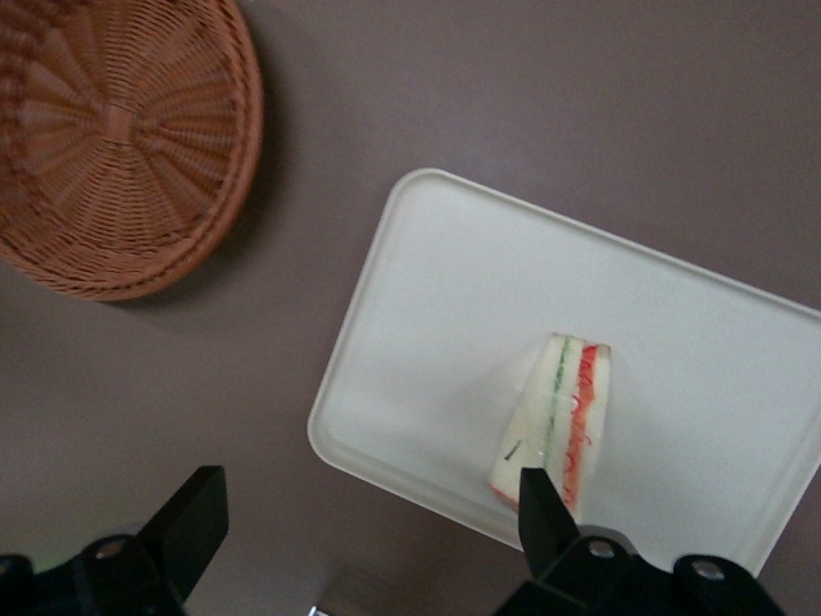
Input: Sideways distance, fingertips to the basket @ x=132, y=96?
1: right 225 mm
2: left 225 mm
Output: 2
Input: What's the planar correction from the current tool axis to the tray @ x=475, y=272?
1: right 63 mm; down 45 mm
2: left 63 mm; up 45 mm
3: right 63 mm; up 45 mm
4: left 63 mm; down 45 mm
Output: 3
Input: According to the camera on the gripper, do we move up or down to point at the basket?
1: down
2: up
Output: 2
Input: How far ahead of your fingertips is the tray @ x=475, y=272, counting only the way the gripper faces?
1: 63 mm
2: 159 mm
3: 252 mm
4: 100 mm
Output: 3
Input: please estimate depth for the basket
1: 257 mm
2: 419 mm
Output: 2
